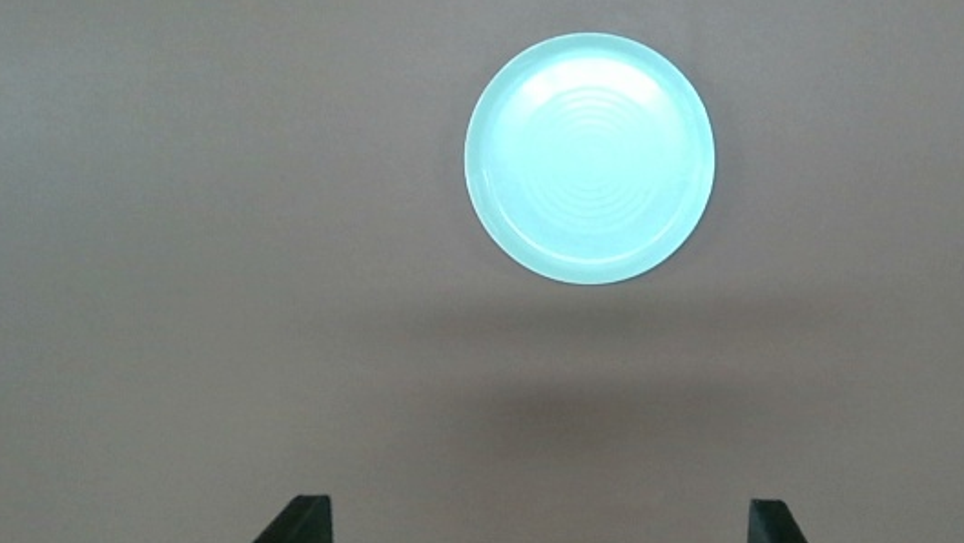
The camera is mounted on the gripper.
(1) In the wrist camera image, what side-to-side and up-down translation aligns the tool tip with the plate at (591, 144)? Answer in a sentence.
Solution: I'd say 1.3 cm right and 10.7 cm up.
(2) What's the distance to the plate at (591, 144) from the camera position? Tell me briefly.
Solution: Approximately 53.4 cm.
